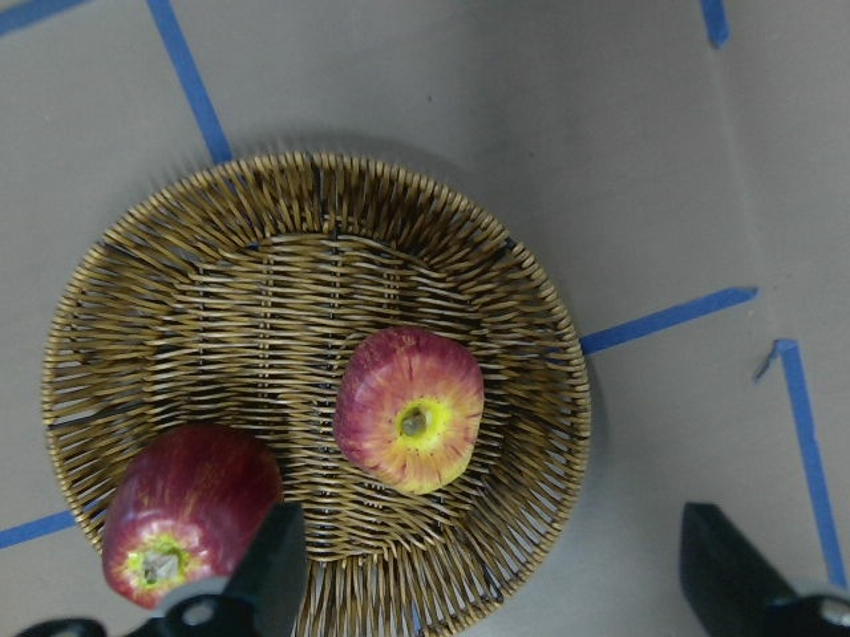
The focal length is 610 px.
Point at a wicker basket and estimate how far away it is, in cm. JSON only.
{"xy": [222, 305], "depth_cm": 30.2}
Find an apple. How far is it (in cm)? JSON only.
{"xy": [412, 390], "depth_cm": 25.2}
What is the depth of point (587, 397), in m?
0.285
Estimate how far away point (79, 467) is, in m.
0.283
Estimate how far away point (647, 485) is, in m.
0.335
